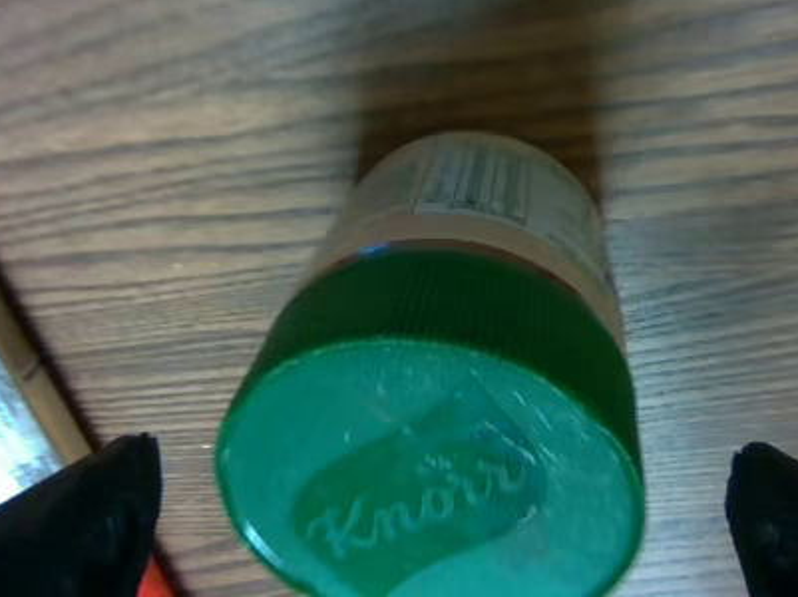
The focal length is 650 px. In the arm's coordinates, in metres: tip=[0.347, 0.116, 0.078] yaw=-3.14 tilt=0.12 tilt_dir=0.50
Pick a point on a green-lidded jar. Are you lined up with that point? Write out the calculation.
Green-lidded jar: pixel (428, 470)
Where the gripper would land: (446, 473)
Error right in the image: about -0.002 m
Error up in the image: about 0.002 m
Image right, in the arm's axes = (cos(yaw), sin(yaw)) = (cos(-3.14), sin(-3.14)) = (-1.000, -0.002)
Image up, in the arm's axes = (-sin(yaw), cos(yaw)) = (0.002, -1.000)
Move = error right * image right + error up * image up = -0.002 * (-1.000, -0.002) + 0.002 * (0.002, -1.000) = (0.002, -0.002) m
Goal = tip + move = (0.347, 0.116) + (0.002, -0.002) = (0.349, 0.114) m
Distance to move = sqrt(0.002^2 + (-0.002)^2) = 0.003 m
Lined up (within 0.02 m)? 0.003 < 0.02, so yes
